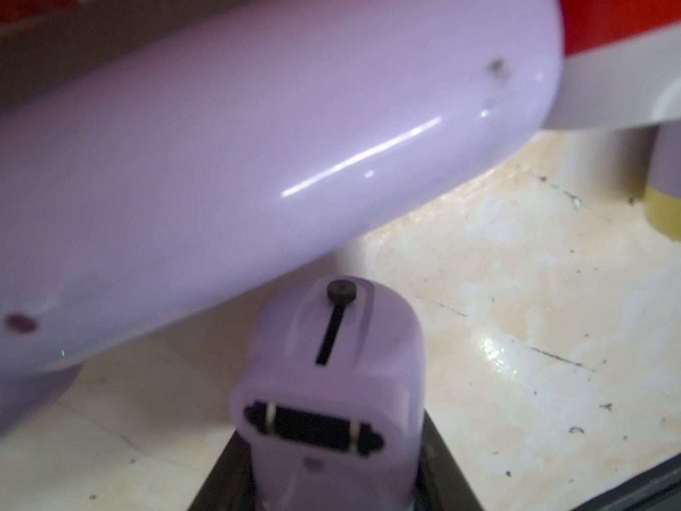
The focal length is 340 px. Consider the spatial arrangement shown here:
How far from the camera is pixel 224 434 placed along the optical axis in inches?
4.08

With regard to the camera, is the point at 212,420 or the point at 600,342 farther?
the point at 600,342

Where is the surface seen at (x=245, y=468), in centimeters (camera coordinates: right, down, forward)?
(-2.0, 4.1, 7.2)

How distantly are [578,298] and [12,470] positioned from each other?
6.84 inches

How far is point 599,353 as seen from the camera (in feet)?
0.418

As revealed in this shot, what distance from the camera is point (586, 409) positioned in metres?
0.140

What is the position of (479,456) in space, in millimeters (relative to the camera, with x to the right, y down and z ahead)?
(53, 72, 137)

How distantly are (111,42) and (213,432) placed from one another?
0.316 ft

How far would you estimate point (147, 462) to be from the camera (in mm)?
102

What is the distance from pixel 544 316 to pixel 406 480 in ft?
0.248

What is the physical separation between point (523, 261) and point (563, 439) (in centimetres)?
8.7

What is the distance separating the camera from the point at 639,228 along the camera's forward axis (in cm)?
10.8

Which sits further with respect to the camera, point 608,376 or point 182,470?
point 608,376

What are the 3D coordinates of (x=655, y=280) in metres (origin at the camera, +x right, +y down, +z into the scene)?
(0.106, 0.007, 0.119)

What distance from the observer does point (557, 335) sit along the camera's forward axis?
0.391 feet

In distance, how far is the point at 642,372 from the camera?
5.44 inches

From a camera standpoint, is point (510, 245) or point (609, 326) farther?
point (609, 326)

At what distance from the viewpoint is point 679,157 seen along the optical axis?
0.079m

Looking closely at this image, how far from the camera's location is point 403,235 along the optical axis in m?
0.090

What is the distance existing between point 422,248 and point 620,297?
0.077 meters

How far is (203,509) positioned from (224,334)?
0.118 ft
